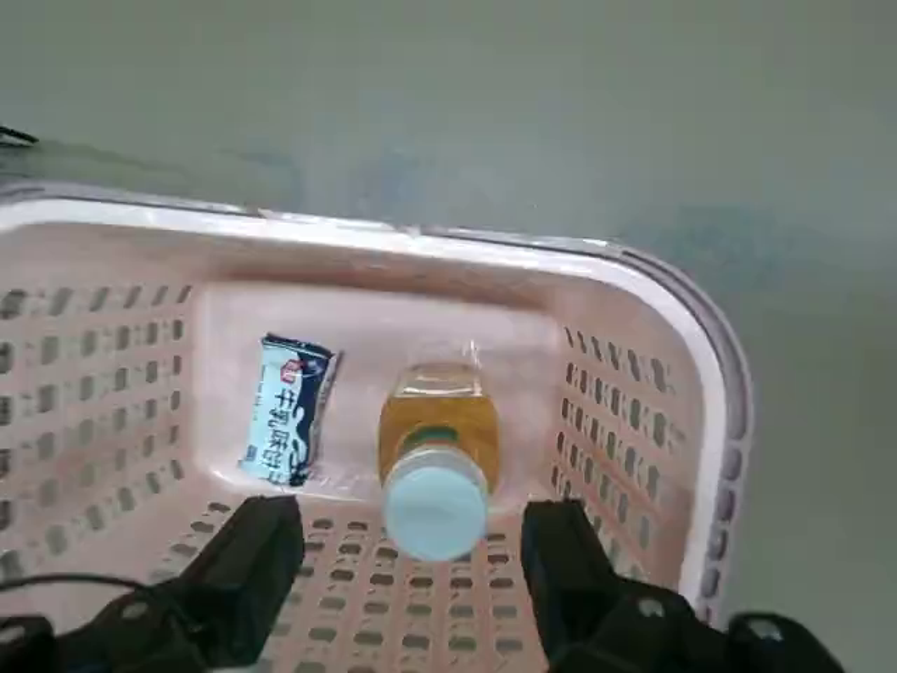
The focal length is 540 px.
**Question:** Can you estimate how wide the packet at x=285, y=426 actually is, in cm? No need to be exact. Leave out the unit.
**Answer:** 4

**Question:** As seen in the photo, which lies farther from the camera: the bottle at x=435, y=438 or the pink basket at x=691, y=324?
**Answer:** bottle

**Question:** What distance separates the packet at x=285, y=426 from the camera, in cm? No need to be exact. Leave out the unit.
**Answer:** 33

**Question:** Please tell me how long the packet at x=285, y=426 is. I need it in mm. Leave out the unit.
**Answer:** 89

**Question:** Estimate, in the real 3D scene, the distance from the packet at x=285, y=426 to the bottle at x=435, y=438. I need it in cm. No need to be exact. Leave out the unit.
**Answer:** 15

